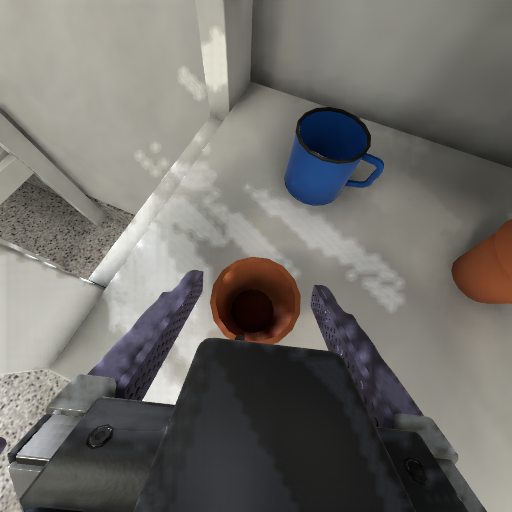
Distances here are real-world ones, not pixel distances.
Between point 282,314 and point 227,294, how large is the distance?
0.176ft

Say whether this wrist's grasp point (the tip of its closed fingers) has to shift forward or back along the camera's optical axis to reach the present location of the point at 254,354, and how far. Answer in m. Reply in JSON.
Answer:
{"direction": "back", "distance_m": 0.123}

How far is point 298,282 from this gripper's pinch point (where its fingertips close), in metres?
0.10

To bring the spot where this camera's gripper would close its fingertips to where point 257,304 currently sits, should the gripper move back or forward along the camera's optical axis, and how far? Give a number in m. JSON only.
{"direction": "forward", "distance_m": 0.068}

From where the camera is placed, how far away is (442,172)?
32.9 centimetres

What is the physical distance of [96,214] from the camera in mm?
1409

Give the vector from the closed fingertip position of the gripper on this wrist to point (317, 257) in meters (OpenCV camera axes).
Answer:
(0.072, -0.022, 0.099)

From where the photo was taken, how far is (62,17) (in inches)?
17.30

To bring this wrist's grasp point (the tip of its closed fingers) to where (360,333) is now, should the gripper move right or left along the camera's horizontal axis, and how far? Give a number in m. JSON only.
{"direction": "right", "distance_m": 0.051}

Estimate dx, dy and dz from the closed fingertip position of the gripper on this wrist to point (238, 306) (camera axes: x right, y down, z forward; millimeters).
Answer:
(-19, 29, 66)

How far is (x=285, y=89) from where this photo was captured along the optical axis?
393 mm

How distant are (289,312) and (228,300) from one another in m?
0.06

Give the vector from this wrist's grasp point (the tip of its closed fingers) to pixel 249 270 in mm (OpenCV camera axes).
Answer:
(-7, -11, 34)

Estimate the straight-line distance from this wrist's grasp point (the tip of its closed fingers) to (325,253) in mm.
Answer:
134

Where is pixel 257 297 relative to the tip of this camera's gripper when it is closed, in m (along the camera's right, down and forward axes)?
(0.000, 0.020, 0.071)

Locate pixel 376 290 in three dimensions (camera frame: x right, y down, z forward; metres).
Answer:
(0.137, 0.039, 0.255)

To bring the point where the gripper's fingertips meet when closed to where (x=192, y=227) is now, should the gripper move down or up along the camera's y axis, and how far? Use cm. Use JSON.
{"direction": "up", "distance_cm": 5.8}

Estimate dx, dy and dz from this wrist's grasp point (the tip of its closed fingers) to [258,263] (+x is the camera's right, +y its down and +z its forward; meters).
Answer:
(0.001, -0.017, 0.023)

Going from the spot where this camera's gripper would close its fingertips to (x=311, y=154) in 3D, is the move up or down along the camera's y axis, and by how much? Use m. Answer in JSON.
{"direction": "up", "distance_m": 0.126}

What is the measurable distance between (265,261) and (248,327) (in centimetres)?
7.9
